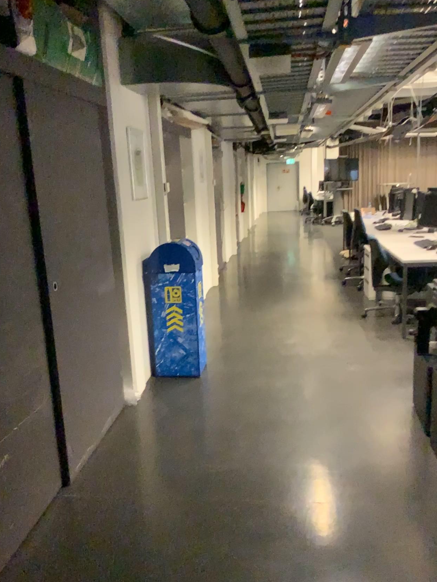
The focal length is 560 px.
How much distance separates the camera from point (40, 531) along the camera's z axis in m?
2.49

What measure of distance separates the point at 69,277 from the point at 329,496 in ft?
5.69

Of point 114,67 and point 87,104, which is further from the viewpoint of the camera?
point 114,67

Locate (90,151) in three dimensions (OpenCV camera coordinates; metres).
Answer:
(-0.77, -0.84, 3.36)

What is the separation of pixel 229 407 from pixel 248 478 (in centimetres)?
92

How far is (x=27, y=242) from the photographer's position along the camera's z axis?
255 cm

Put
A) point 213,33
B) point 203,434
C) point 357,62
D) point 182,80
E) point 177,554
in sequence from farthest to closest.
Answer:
1. point 182,80
2. point 203,434
3. point 357,62
4. point 213,33
5. point 177,554

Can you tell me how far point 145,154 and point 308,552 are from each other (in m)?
3.30

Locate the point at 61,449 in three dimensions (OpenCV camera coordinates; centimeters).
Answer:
(-81, 82, 284)

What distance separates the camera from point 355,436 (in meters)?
3.28

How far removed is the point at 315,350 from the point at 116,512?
2.68 metres

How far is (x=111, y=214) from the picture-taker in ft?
12.3

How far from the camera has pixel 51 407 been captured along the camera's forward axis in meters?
2.74

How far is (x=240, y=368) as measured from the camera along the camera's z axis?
452cm

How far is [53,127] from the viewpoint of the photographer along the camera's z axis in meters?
2.82

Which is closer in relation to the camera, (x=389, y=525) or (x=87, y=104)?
(x=389, y=525)

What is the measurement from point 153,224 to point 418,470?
282 centimetres

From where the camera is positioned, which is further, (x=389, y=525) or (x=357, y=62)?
(x=357, y=62)

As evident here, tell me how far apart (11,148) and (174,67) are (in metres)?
1.85

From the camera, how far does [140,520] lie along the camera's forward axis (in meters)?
2.57

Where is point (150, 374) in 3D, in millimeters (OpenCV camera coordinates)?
(-545, 669, 4471)

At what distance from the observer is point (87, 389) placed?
3232mm

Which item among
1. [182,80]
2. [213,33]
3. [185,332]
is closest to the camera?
[213,33]
